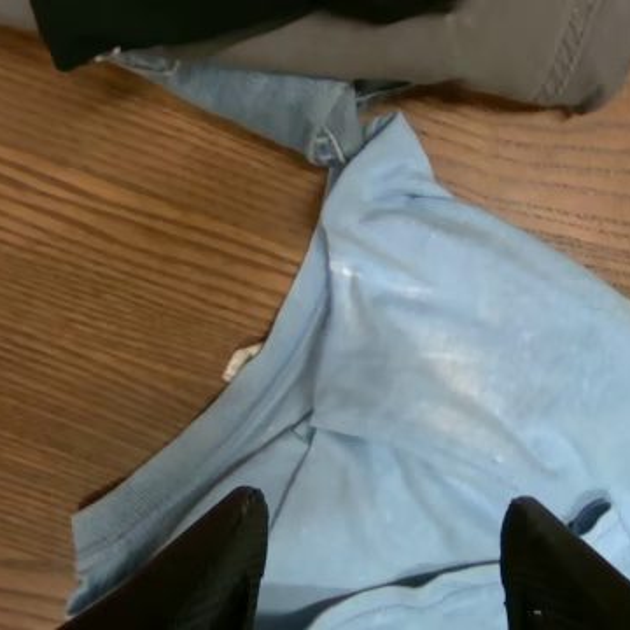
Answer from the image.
In image terms, the vertical direction the black garment @ (x=84, y=27) must move to reach the fabric @ (x=462, y=384) is down.
toward the fabric @ (x=462, y=384), the camera-relative depth direction for the black garment @ (x=84, y=27): farther
If the robot picked up the fabric @ (x=462, y=384), it would carry it to the black garment @ (x=84, y=27) by moving it to the left in the frame.
